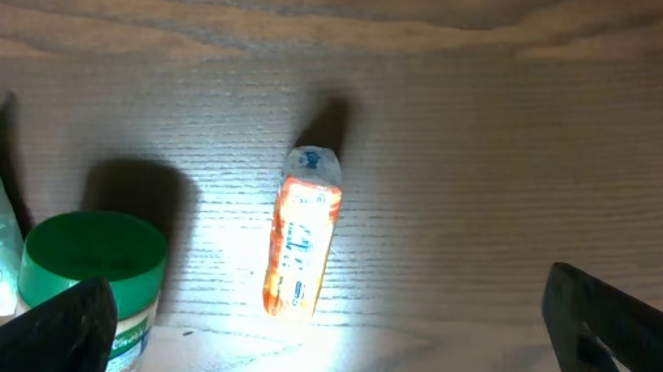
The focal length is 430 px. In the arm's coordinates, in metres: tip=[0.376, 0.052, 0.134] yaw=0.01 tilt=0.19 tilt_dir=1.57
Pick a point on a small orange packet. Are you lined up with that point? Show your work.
Small orange packet: pixel (307, 207)
Where the gripper would land: (320, 179)
Error right in the picture ≈ -0.006 m
Error up in the picture ≈ -0.012 m
Picture right, in the arm's axes = (cos(yaw), sin(yaw)) = (cos(0.01), sin(0.01)) = (1.000, 0.010)
Picture up, in the arm's axes = (-sin(yaw), cos(yaw)) = (-0.010, 1.000)
Move = error right × picture right + error up × picture up = -0.006 × (1.000, 0.010) + (-0.012) × (-0.010, 1.000) = (-0.006, -0.012) m
New position = tip + move = (0.376, 0.052) + (-0.006, -0.012) = (0.370, 0.040) m
Length of the move = √((-0.006)² + (-0.012)²) = 0.013 m
Lined up (within 0.02 m)? 0.013 < 0.02, so yes
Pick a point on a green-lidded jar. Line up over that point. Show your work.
Green-lidded jar: pixel (83, 245)
Where the gripper would land: (320, 179)
Error right in the picture ≈ -0.116 m
Error up in the picture ≈ -0.038 m
Picture right, in the arm's axes = (cos(yaw), sin(yaw)) = (cos(0.01), sin(0.01)) = (1.000, 0.010)
Picture up, in the arm's axes = (-sin(yaw), cos(yaw)) = (-0.010, 1.000)
Move = error right × picture right + error up × picture up = -0.116 × (1.000, 0.010) + (-0.038) × (-0.010, 1.000) = (-0.116, -0.039) m
New position = tip + move = (0.376, 0.052) + (-0.116, -0.039) = (0.260, 0.013) m
Length of the move = √((-0.116)² + (-0.039)²) = 0.122 m
Lined up already (within 0.02 m)? 0.122 ≥ 0.02, so no
